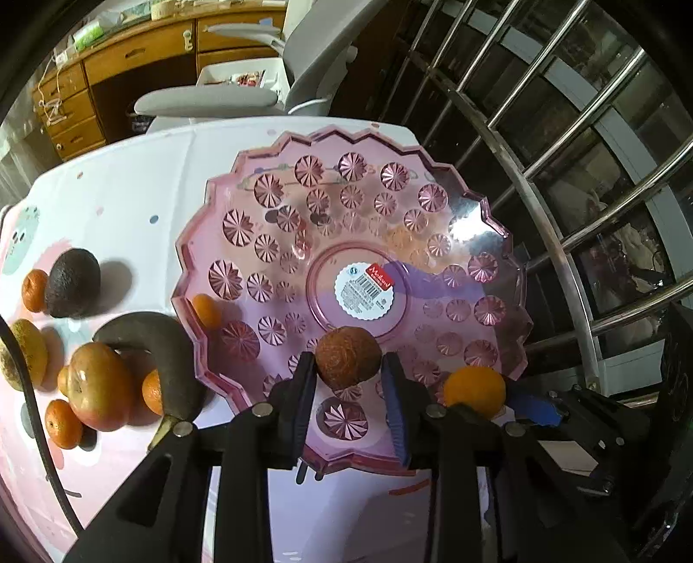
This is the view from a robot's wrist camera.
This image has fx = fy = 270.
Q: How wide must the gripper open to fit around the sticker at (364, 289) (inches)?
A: 2.1 inches or so.
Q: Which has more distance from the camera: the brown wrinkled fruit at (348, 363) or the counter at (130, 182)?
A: The counter is further away.
